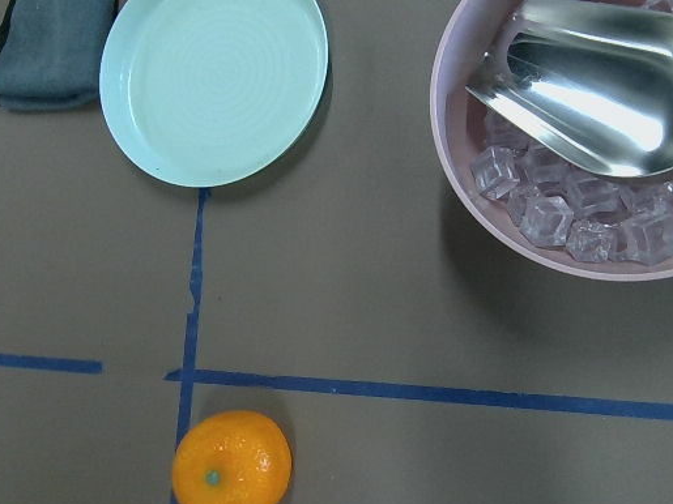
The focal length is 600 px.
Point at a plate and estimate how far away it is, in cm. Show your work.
Pixel: (214, 60)
Edge pixels: (101, 67), (326, 67)
Span in the image = 326 - 101 = 225 px
Actual span ≈ 18.2 cm
Depth = focal length × actual span / span in the image = 600 × 18.2 / 225 = 48.5 cm
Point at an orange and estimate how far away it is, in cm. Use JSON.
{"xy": [233, 462], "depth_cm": 38.0}
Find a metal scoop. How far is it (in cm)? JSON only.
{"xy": [621, 89], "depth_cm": 33.6}
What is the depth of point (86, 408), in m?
0.462
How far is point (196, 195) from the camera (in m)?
0.466
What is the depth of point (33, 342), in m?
0.479
